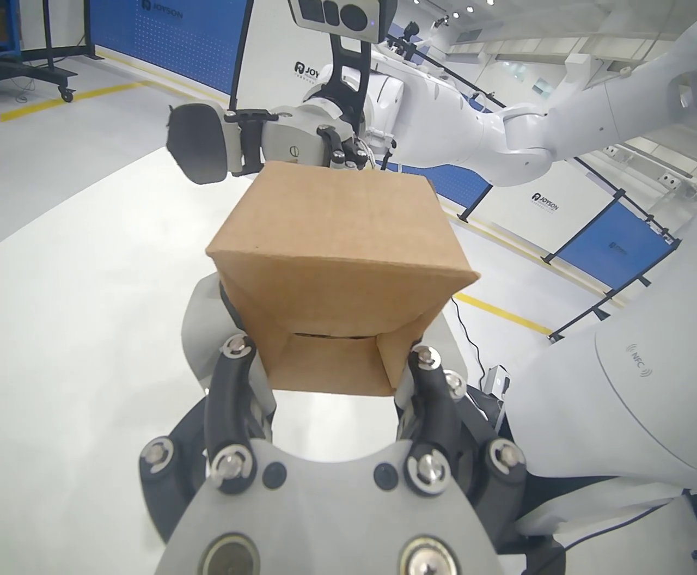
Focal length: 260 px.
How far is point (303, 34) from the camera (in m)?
2.174
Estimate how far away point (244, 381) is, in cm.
8.0
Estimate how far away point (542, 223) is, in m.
3.242
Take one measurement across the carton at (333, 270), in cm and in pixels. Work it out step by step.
Actual size ≈ 8.1 cm
Opposite edges: (239, 201), (420, 335)
Size in pixels = √((420 - 239)² + (335 - 201)²) = 225 px
